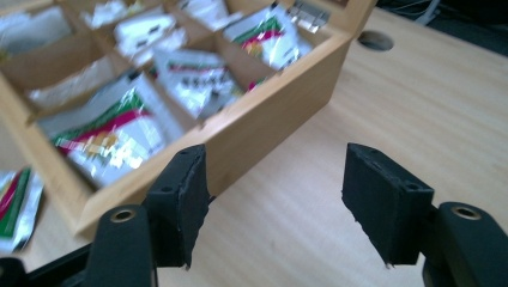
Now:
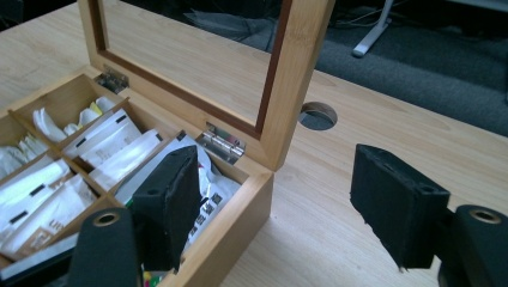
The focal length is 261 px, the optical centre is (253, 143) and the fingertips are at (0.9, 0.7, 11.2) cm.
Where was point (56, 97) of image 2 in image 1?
out of view
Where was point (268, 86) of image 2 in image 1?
out of view
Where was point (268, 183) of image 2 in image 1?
[345, 47]
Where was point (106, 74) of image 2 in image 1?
out of view
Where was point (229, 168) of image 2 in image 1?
[310, 34]
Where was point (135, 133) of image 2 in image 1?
[224, 12]
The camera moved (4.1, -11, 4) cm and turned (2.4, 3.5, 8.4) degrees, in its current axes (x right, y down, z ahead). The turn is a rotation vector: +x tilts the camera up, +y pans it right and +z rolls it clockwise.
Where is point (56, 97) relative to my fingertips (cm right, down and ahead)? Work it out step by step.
Match in image 1: out of view, so can't triangulate
Depth by eye ≈ 24.6 cm
Right of the camera = (x - centre x) × depth / focal length = (56 - 253) × 24.6 / 261 = -18.6 cm
Down from the camera = (y - centre y) × depth / focal length = (97 - 143) × 24.6 / 261 = -4.3 cm
Offset = (right, down, depth) - fingertips = (-18.6, -4.3, 24.6) - (0.9, 0.7, 11.2) = (-19.5, -5.0, 13.4) cm
Between the fingers? no
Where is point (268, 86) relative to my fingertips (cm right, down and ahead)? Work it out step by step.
Match in image 1: out of view, so can't triangulate
Depth by eye ≈ 15.8 cm
Right of the camera = (x - centre x) × depth / focal length = (268 - 253) × 15.8 / 261 = 0.9 cm
Down from the camera = (y - centre y) × depth / focal length = (86 - 143) × 15.8 / 261 = -3.5 cm
Offset = (right, down, depth) - fingertips = (0.9, -3.5, 15.8) - (0.9, 0.7, 11.2) = (0.0, -4.2, 4.6) cm
Between the fingers? no
